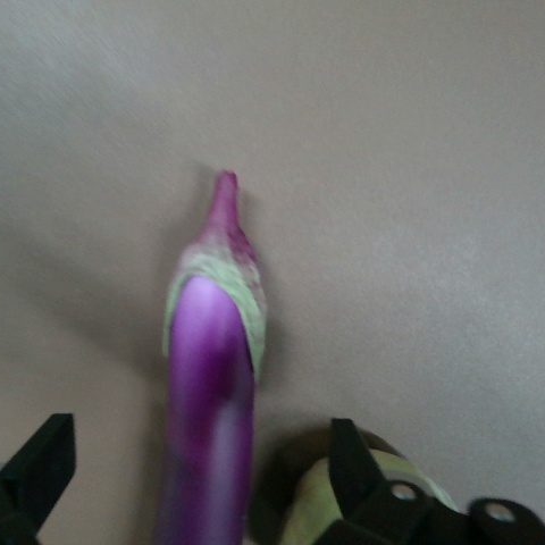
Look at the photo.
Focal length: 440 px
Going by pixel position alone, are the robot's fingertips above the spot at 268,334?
No.

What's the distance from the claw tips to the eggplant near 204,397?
0.8 inches.

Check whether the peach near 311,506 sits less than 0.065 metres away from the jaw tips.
Yes.

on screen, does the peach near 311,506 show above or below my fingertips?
Below.

